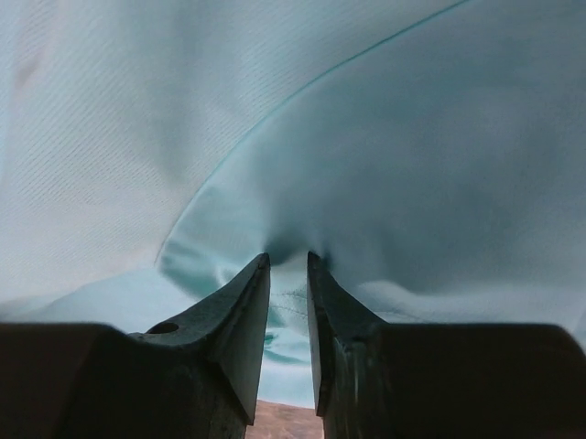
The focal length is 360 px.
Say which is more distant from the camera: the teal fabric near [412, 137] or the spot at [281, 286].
The spot at [281, 286].
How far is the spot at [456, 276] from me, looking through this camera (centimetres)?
About 14.2cm.
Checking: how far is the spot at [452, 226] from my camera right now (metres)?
About 0.126m.
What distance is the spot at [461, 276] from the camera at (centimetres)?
About 14.1cm.
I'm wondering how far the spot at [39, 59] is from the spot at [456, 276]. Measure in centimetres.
About 16.1cm.
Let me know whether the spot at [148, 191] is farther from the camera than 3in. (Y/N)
Y.
